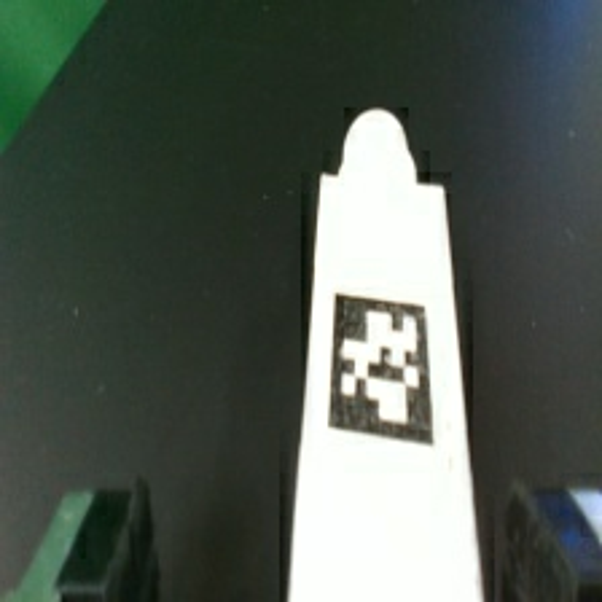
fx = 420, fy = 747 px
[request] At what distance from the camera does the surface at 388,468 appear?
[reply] 7.7 centimeters
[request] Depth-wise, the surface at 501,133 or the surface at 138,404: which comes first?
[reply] the surface at 138,404
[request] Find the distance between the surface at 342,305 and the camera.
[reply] 9.3 centimeters
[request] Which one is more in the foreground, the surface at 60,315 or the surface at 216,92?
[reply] the surface at 60,315
